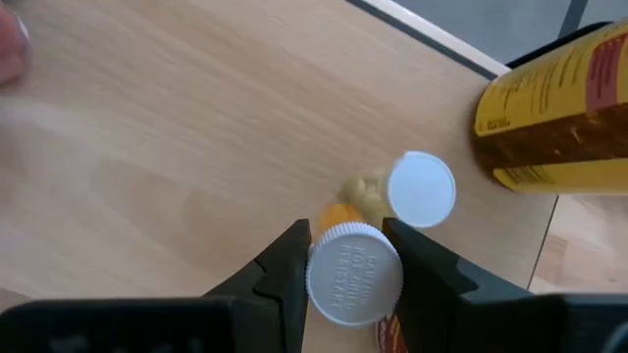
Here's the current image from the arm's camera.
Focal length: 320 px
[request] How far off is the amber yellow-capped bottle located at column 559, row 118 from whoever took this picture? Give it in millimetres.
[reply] The estimated depth of the amber yellow-capped bottle located at column 559, row 118 from the camera is 129 millimetres.
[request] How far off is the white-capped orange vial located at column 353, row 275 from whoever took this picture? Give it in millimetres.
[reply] The estimated depth of the white-capped orange vial located at column 353, row 275 from the camera is 79 millimetres.
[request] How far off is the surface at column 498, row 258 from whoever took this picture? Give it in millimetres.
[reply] The estimated depth of the surface at column 498, row 258 from the camera is 174 millimetres.
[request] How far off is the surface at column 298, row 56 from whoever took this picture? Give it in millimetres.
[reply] The estimated depth of the surface at column 298, row 56 from the camera is 160 millimetres.
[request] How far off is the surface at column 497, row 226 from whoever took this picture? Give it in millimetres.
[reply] The estimated depth of the surface at column 497, row 226 from the camera is 175 millimetres.
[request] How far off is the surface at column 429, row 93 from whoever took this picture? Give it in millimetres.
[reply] The estimated depth of the surface at column 429, row 93 from the camera is 171 millimetres.
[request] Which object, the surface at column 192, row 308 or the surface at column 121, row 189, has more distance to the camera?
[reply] Ranking the surface at column 192, row 308 and the surface at column 121, row 189 by depth, the farther comes out as the surface at column 121, row 189.
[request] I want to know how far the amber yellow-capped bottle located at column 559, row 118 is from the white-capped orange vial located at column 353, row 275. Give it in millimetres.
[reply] The direct distance between the amber yellow-capped bottle located at column 559, row 118 and the white-capped orange vial located at column 353, row 275 works out to 113 millimetres.
